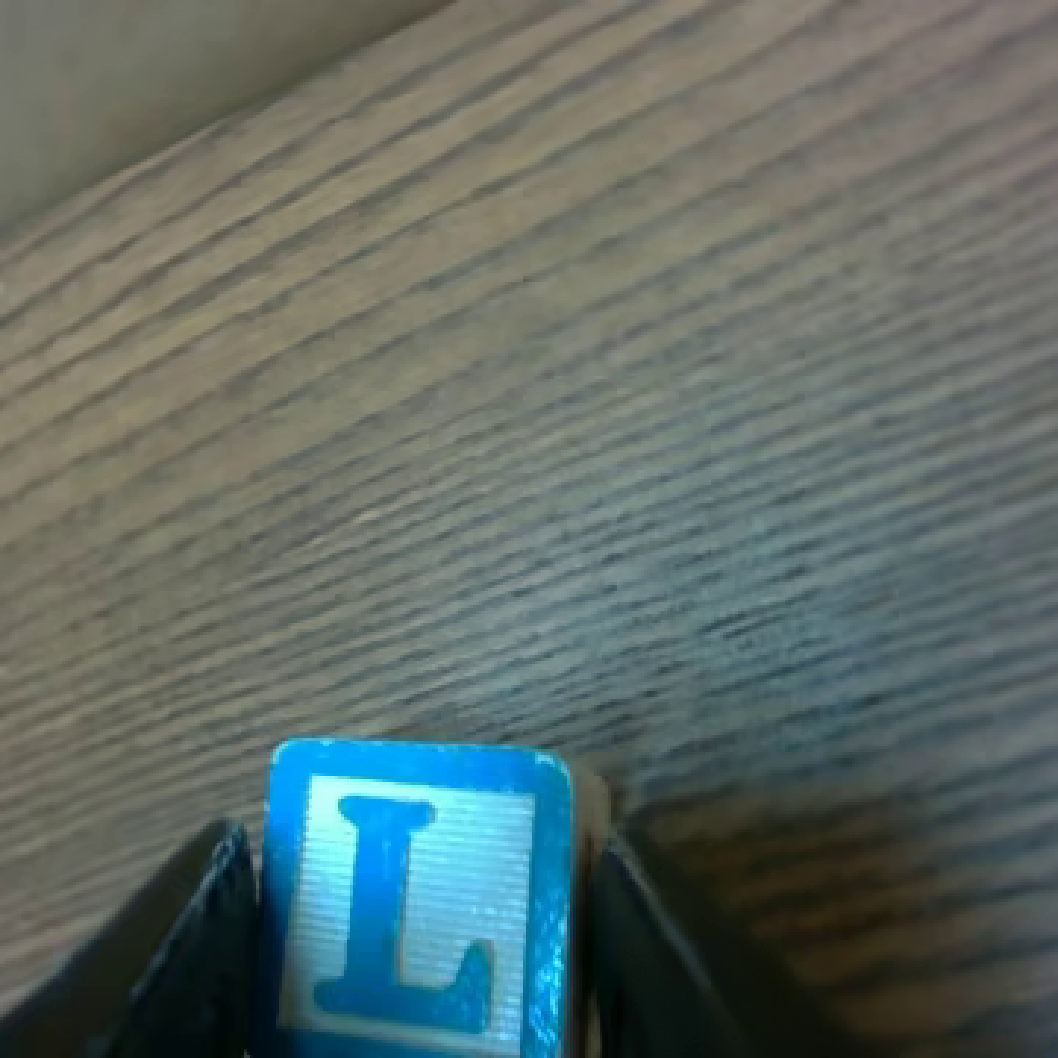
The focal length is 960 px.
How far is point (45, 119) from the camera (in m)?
0.160
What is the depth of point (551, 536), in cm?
12.6
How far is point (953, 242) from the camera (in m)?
0.122
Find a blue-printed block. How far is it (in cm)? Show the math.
Position in the image: (433, 839)
Opposite edges: (267, 896), (575, 911)
Span in the image = sqrt((575 - 267)^2 + (911 - 896)^2) = 308 px
True span ≈ 2.8 cm
Depth = focal length * true span / span in the image = 960 * 2.8 / 308 = 8.7 cm
